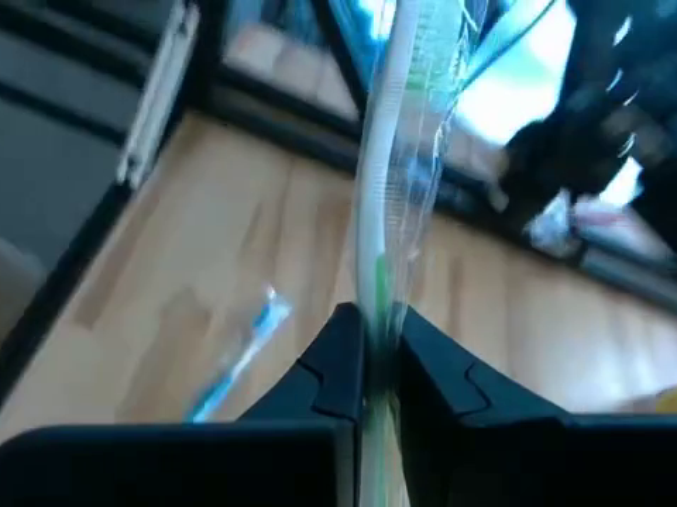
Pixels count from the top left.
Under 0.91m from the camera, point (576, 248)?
yes
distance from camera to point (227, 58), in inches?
18.1
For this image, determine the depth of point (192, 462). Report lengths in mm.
35
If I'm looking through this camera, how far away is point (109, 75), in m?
0.403
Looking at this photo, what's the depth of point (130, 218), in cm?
35.4
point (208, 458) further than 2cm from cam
yes
